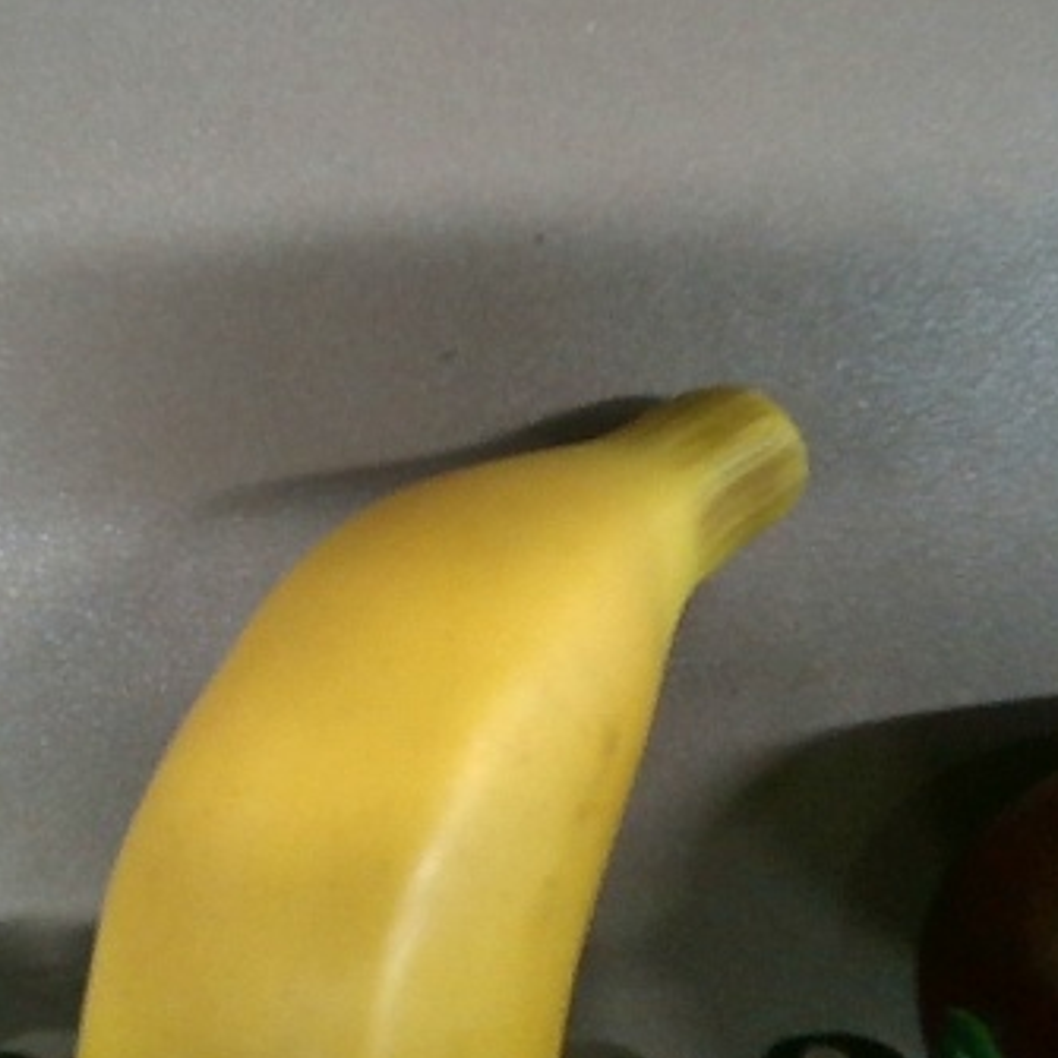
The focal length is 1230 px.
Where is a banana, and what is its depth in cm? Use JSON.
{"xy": [364, 854], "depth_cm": 9.7}
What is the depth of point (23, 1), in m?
0.13
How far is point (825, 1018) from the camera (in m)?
0.15
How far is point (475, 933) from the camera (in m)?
0.10
